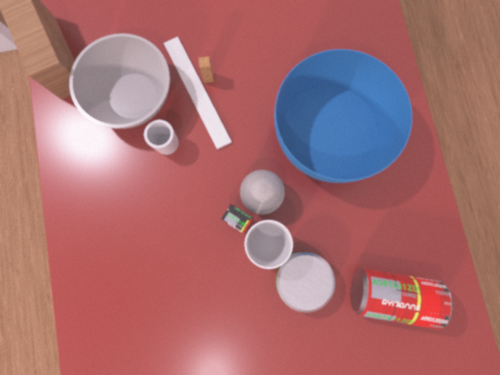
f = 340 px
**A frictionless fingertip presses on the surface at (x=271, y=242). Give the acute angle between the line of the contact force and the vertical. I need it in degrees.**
0

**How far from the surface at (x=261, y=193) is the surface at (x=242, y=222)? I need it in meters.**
0.049

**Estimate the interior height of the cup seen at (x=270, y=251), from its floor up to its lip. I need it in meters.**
0.074

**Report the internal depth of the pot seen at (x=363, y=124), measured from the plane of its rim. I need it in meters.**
0.081

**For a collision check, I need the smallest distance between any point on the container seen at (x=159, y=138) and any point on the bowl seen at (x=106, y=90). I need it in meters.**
0.006

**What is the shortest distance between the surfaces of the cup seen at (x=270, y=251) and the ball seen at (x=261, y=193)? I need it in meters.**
0.013

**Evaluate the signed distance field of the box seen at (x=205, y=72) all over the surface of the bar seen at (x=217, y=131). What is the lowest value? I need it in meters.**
0.005

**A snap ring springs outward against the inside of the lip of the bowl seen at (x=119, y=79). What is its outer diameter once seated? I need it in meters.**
0.140

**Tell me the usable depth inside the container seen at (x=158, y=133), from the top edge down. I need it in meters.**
0.046

